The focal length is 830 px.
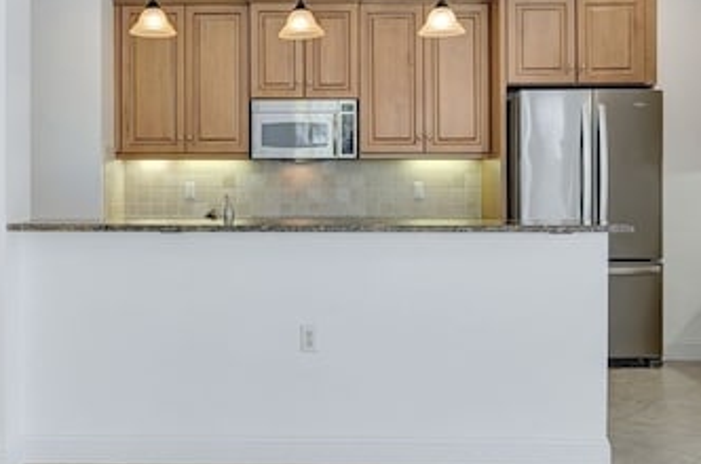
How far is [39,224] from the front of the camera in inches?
133

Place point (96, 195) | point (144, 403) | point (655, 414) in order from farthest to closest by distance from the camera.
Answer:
point (96, 195) > point (655, 414) > point (144, 403)

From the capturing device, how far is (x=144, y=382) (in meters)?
3.59

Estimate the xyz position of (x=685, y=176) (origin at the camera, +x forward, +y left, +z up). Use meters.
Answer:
(5.93, -2.30, 0.40)

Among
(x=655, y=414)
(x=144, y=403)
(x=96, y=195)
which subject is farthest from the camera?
(x=96, y=195)

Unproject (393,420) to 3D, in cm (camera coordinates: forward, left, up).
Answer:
(367, -18, -81)

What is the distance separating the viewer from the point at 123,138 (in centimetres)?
583

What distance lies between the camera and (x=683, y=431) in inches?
168

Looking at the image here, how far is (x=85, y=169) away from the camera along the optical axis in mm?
5510

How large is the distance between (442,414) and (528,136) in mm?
2533

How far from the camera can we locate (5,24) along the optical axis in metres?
3.23

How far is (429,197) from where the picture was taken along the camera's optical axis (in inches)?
248

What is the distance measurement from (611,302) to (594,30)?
1841mm

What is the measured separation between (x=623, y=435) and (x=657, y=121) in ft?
7.88

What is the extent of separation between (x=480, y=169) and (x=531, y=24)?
117 cm

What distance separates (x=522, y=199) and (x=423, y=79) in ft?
3.67

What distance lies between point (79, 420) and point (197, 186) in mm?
2829

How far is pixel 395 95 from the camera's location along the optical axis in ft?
19.5

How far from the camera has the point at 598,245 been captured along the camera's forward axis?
3.65 m

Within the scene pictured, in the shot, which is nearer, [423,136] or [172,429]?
[172,429]

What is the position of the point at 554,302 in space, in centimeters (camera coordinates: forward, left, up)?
(366, -86, -30)

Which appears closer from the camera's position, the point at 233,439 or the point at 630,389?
the point at 233,439

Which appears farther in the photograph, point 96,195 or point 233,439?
point 96,195
